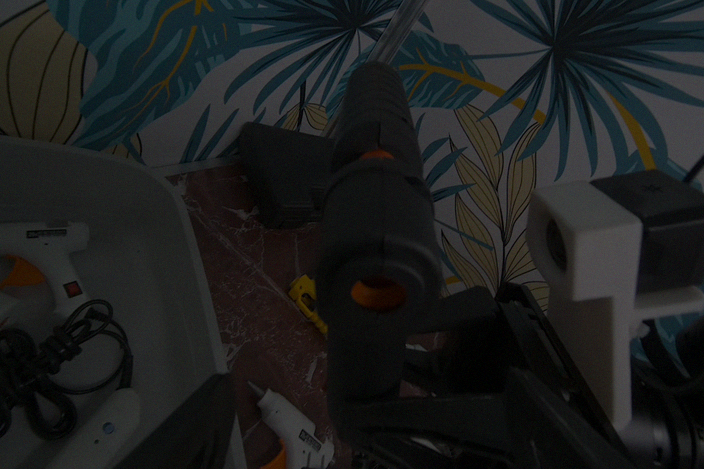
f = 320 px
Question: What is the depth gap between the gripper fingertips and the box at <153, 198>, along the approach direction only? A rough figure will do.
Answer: About 27 cm along the axis.

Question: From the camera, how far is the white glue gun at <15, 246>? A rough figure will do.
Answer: 30 cm from the camera.

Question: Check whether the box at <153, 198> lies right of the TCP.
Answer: No.

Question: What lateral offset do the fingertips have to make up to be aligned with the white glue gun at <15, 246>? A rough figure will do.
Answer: It comes to 34 cm left.

